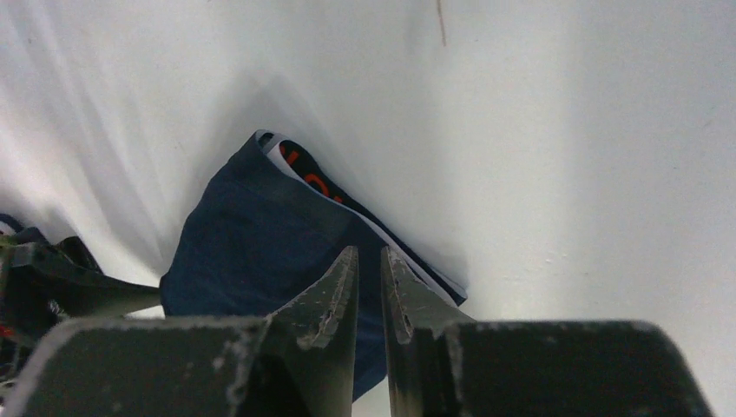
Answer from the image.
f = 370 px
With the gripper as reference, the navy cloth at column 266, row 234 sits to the left.
